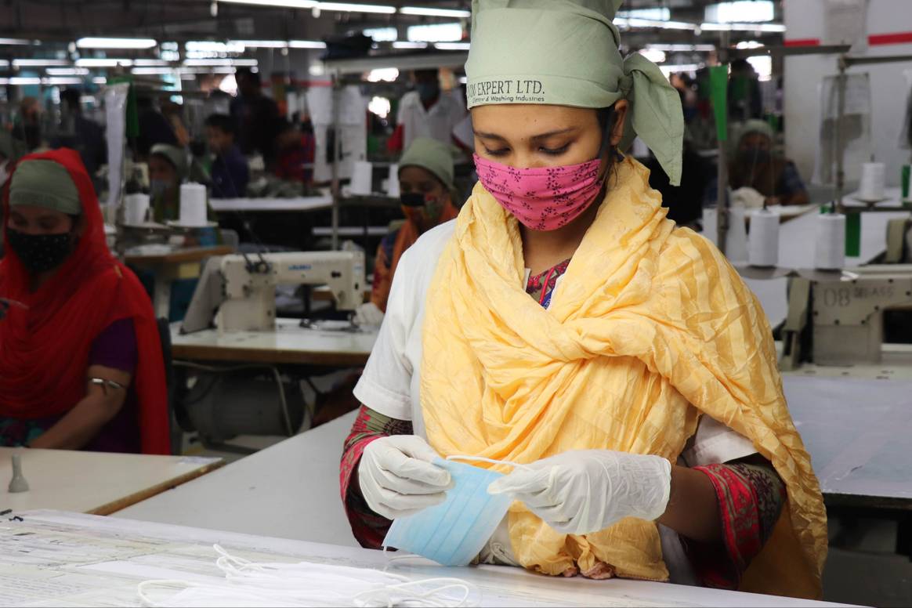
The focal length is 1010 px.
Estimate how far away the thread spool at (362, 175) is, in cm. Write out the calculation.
Endpoints: (363, 160), (360, 195)
Actual size ≈ 19.6 cm
Size in the image = √((363 - 360)² + (195 - 160)²) = 35 px
Distance = focal length × actual size / size in the image = 1010 × 19.6 / 35 = 565.6 cm
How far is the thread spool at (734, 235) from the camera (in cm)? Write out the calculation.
Endpoints: (735, 207), (736, 263)
Actual size ≈ 19.7 cm
Size in the image = √((736 - 735)² + (263 - 207)²) = 56 px
Distance = focal length × actual size / size in the image = 1010 × 19.7 / 56 = 355.3 cm
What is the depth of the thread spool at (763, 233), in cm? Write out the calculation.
Endpoints: (764, 207), (762, 267)
Actual size ≈ 19.4 cm
Size in the image = √((764 - 762)² + (267 - 207)²) = 60 px
Distance = focal length × actual size / size in the image = 1010 × 19.4 / 60 = 326.6 cm
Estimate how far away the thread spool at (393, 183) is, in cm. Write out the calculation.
Endpoints: (391, 164), (393, 198)
Actual size ≈ 19.8 cm
Size in the image = √((393 - 391)² + (198 - 164)²) = 34 px
Distance = focal length × actual size / size in the image = 1010 × 19.8 / 34 = 588.2 cm
